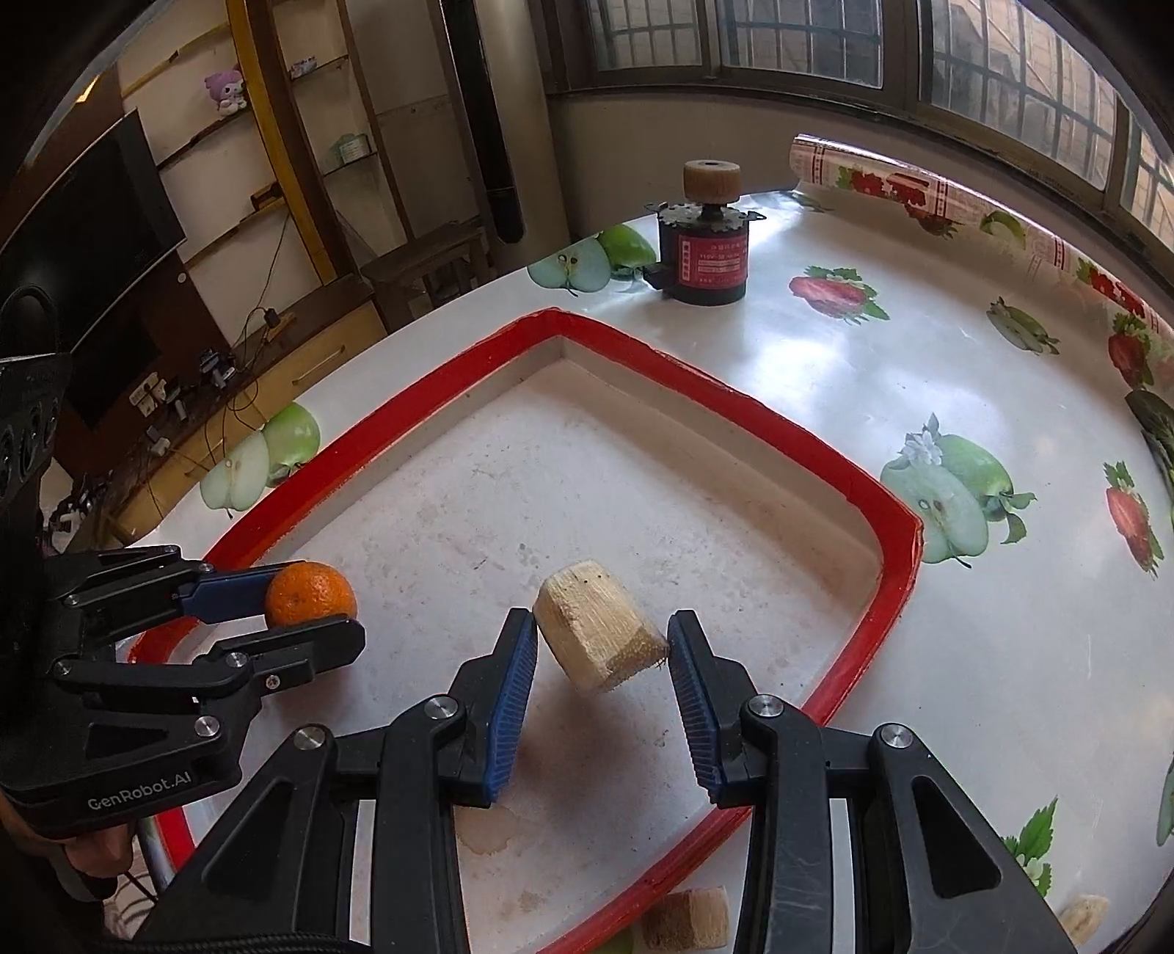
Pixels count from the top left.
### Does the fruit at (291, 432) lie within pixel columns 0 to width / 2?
yes

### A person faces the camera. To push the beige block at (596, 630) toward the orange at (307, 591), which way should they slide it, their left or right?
right

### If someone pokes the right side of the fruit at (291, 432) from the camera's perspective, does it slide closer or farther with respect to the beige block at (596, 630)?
farther

